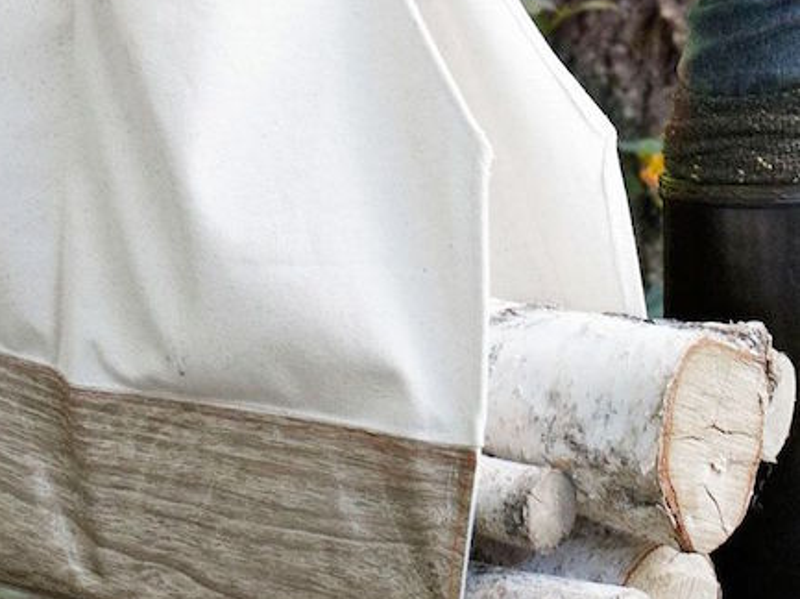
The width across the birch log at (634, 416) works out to 0.3 feet.
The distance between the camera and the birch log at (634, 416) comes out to 5.1 feet.
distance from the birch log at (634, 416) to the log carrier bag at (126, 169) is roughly 0.9 feet
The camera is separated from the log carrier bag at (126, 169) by 5.2 feet.
